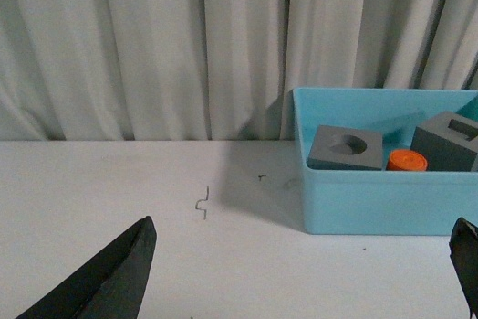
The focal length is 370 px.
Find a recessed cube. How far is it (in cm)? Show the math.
Position in the image: (338, 148)
Endpoints: (312, 146), (381, 150)
Size in the image = √((381 - 312)² + (150 - 146)²) = 69 px
Actual size ≈ 8.8 cm
Distance = focal length · actual size / size in the image = 370 · 8.8 / 69 = 47.2 cm
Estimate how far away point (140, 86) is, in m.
0.580
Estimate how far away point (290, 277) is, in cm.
40.3
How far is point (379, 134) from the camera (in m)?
0.496
